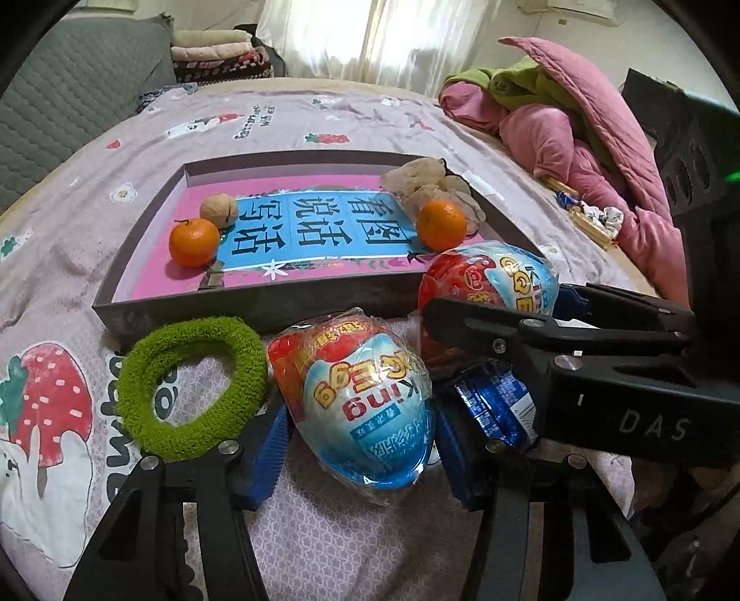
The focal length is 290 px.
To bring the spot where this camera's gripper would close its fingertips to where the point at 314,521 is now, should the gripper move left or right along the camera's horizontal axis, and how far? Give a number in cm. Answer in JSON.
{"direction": "left", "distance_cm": 2.1}

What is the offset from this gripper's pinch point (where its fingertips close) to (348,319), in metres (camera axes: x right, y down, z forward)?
(-0.006, -0.034, -0.024)

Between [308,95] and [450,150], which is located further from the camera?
[308,95]

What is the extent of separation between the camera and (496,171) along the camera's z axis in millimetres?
426

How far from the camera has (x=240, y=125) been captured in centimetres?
39.9

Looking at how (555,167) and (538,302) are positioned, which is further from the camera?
(555,167)

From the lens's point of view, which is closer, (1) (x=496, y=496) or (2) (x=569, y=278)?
(1) (x=496, y=496)

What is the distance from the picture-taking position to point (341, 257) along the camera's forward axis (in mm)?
195

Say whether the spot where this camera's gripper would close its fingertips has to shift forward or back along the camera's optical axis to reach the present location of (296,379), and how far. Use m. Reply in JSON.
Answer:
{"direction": "back", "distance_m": 0.035}

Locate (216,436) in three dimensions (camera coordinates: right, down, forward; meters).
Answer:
(-0.062, 0.050, 0.101)

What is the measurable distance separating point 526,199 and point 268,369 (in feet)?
1.457

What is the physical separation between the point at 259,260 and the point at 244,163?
0.549 feet

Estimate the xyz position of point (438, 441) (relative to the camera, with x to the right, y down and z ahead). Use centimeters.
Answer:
(2.7, 4.6, 9.6)

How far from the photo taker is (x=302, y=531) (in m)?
0.092

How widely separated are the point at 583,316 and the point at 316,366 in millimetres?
136

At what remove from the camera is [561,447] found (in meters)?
0.130

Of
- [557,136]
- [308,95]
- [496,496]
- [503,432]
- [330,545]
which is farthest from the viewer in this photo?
[308,95]

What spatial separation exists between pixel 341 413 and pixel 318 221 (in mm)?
179

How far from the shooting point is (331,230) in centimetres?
21.6

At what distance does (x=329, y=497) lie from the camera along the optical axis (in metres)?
0.105

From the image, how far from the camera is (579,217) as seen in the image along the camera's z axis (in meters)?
0.367

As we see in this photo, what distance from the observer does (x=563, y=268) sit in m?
0.262

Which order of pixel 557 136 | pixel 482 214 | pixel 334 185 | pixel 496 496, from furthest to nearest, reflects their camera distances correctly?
pixel 557 136 > pixel 334 185 > pixel 482 214 > pixel 496 496

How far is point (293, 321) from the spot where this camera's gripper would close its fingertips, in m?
0.053

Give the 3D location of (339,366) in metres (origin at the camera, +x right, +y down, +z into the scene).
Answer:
(-0.008, 0.016, 0.090)

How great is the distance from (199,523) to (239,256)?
0.176m

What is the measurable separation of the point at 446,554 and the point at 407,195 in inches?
9.98
